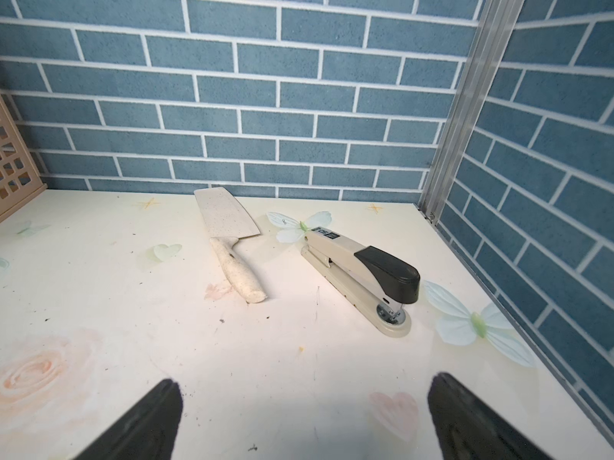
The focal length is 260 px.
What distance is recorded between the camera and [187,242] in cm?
33.9

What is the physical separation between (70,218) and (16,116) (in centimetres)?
19.6

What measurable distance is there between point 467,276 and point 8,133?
684mm

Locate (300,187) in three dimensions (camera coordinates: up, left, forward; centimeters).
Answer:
(7.4, 1.4, 49.1)

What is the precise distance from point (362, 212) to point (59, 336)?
0.422 m

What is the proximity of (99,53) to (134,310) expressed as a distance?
1.162 feet

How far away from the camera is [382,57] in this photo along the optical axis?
1.317ft

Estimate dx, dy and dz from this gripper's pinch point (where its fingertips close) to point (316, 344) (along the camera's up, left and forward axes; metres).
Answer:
(-0.050, -0.013, 0.149)

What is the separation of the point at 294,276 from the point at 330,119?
10.39 inches

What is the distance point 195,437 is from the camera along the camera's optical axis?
0.566ft

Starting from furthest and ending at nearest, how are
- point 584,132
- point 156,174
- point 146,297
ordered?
point 156,174 → point 584,132 → point 146,297

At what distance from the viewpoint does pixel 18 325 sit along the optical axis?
0.219 meters

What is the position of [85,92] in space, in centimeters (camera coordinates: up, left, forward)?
(19.6, 34.0, 37.9)

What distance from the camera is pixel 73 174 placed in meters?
0.435

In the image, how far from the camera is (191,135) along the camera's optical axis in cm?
42.6

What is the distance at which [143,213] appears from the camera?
381 mm

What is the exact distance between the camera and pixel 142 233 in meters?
0.342

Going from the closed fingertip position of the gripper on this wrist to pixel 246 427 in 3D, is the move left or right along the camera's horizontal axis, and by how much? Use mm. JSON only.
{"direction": "left", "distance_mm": 39}

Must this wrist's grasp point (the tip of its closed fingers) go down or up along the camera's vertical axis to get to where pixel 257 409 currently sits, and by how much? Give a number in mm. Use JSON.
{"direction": "down", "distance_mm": 75}

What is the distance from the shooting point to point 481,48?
0.397 metres

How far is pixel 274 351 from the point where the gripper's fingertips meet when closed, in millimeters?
149

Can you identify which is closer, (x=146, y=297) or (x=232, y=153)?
(x=146, y=297)

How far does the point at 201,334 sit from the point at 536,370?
32.1 centimetres

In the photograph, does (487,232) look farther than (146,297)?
Yes

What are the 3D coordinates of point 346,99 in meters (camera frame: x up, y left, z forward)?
(0.197, -0.063, 0.425)

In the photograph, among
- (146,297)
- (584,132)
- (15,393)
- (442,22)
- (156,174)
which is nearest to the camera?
(15,393)

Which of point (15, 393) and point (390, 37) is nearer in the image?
point (15, 393)
